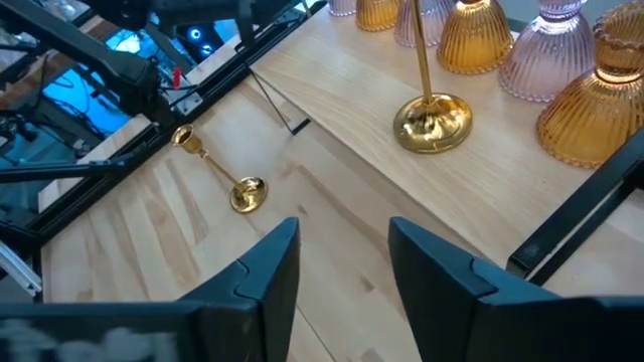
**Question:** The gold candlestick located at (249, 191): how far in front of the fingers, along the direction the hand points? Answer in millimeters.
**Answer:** ~381 millimeters

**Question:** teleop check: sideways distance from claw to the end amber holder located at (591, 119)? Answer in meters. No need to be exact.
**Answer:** right 0.17 meters

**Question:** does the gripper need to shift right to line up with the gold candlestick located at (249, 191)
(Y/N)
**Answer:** N

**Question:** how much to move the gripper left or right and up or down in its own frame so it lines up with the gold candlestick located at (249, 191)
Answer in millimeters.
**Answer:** left 124 millimeters, down 144 millimeters

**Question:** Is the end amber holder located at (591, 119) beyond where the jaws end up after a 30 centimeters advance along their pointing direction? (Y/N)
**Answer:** N

